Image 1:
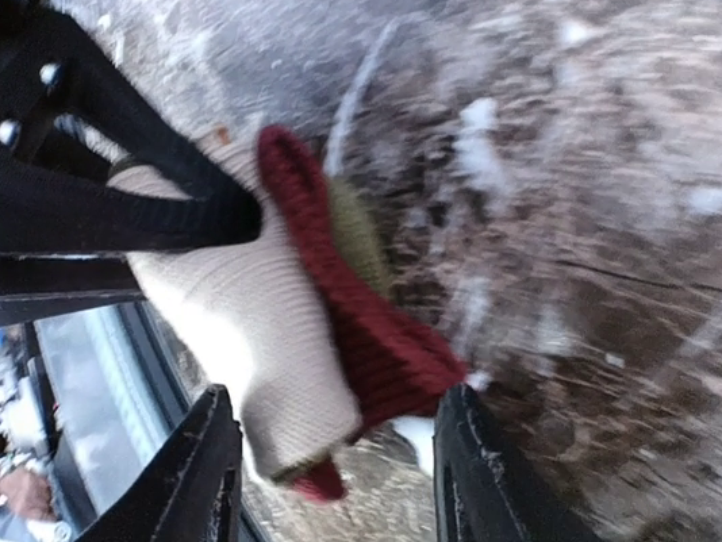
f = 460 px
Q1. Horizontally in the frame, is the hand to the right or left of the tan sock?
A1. Right

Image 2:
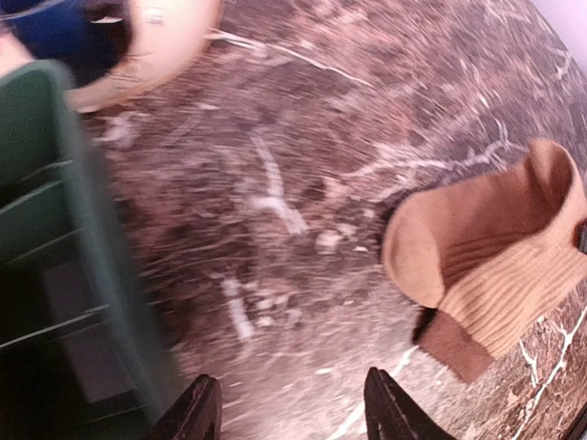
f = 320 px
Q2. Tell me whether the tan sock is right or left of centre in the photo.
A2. Right

